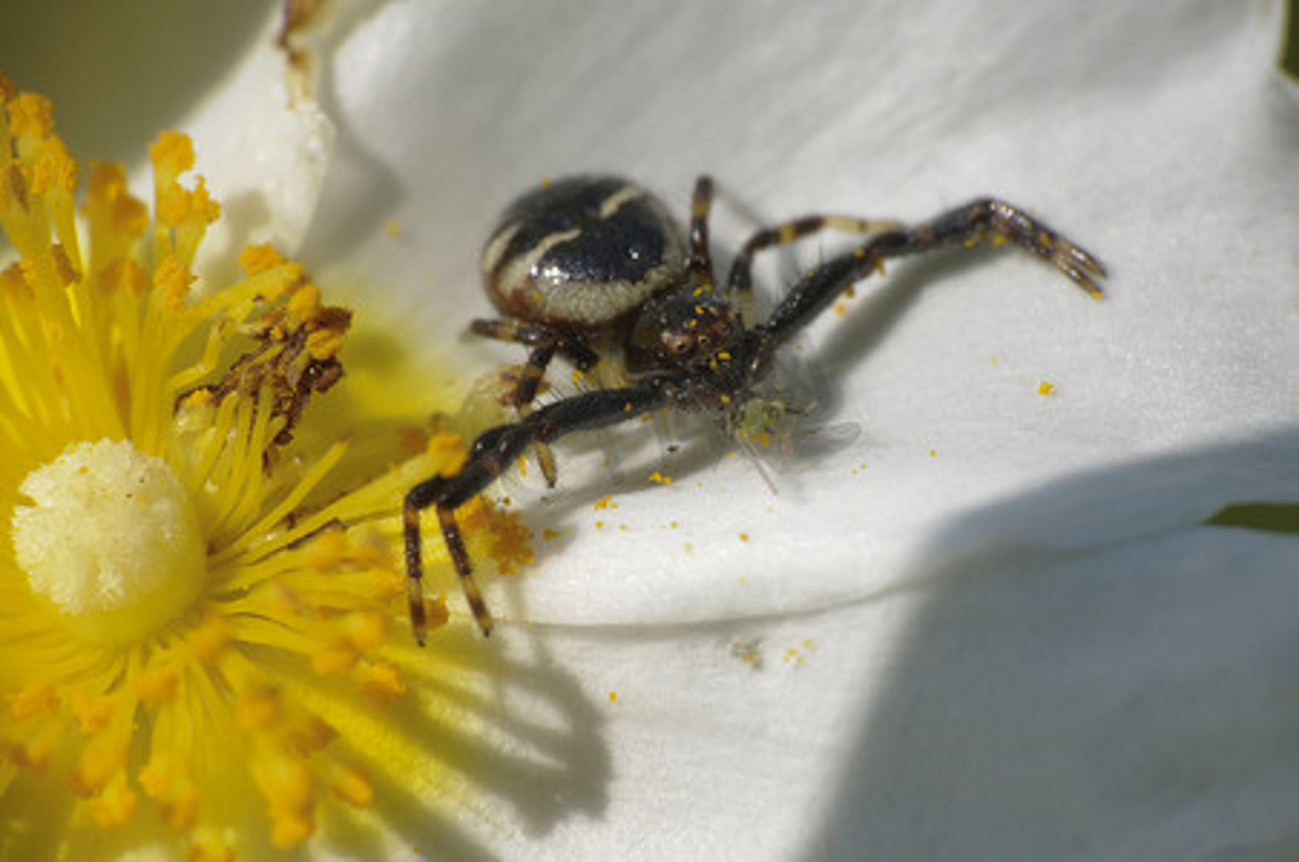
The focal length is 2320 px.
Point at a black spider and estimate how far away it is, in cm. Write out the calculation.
Pixel: (656, 320)
Edges: (409, 492), (1013, 205)
Apparent span = √((1013 - 409)² + (492 - 205)²) = 669 px
Physical span ≈ 1.4 cm
Distance from the camera = focal length × physical span / apparent span = 2320 × 1.4 / 669 = 4.9 cm
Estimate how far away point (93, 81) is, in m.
0.052
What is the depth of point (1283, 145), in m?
0.049
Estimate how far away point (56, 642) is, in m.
0.045
